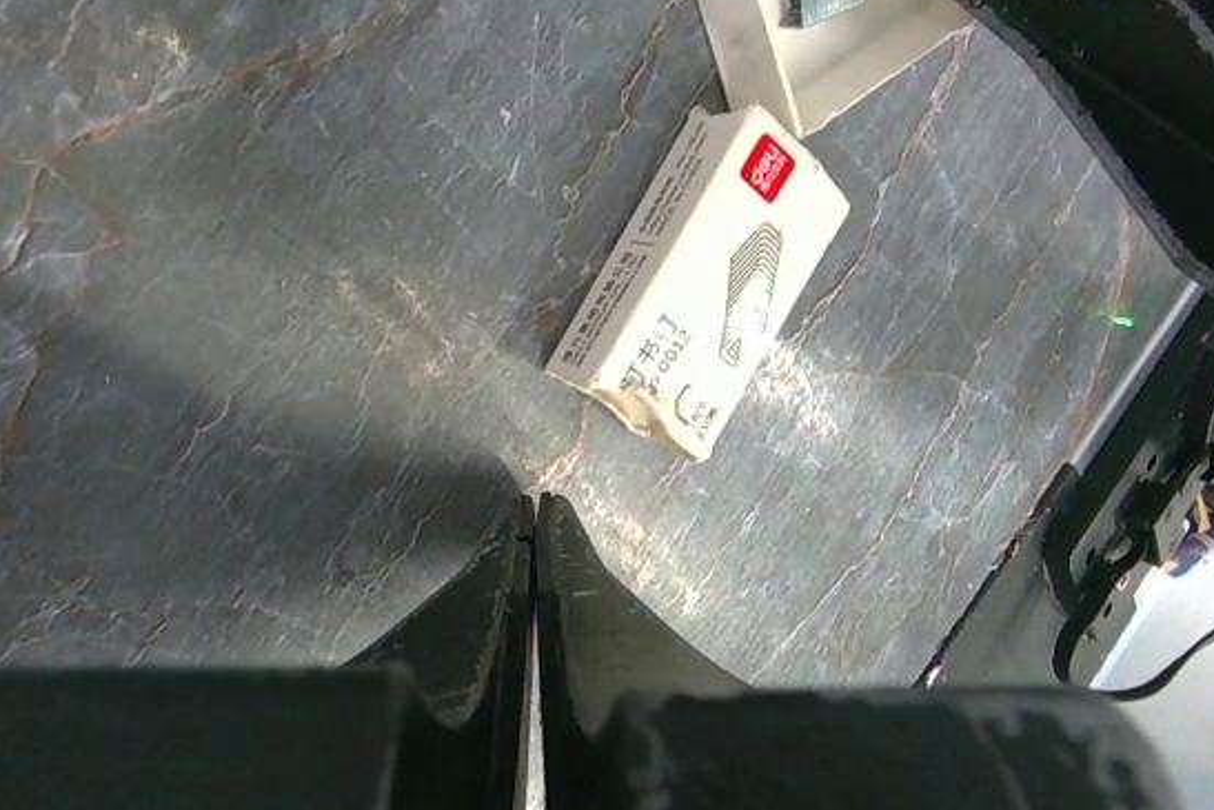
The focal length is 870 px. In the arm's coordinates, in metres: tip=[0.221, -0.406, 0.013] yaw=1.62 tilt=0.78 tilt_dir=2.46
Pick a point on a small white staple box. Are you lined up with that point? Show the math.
Small white staple box: pixel (740, 214)
Spot straight below the gripper: (519, 510)
Offset right in the image ≈ 0.031 m
Offset up in the image ≈ 0.051 m
Image right, in the arm's axes = (cos(yaw), sin(yaw)) = (cos(1.62), sin(1.62)) = (-0.049, 0.999)
Image up, in the arm's axes = (-sin(yaw), cos(yaw)) = (-0.999, -0.049)
Move = offset right * image right + offset up * image up = 0.031 * (-0.049, 0.999) + 0.051 * (-0.999, -0.049) = (-0.052, 0.028) m
Goal = tip + move = (0.221, -0.406) + (-0.052, 0.028) = (0.169, -0.378) m
Length of the move = sqrt((-0.052)^2 + 0.028^2) = 0.059 m
Lined up (within 0.02 m)? 0.059 >= 0.02, so no
